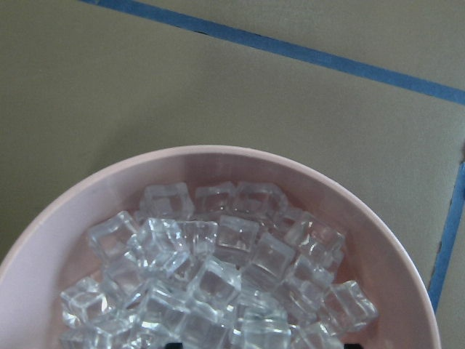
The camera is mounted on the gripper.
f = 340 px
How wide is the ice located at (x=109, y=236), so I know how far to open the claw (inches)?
About 1.1 inches

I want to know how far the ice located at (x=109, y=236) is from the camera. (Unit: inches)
About 7.5 inches

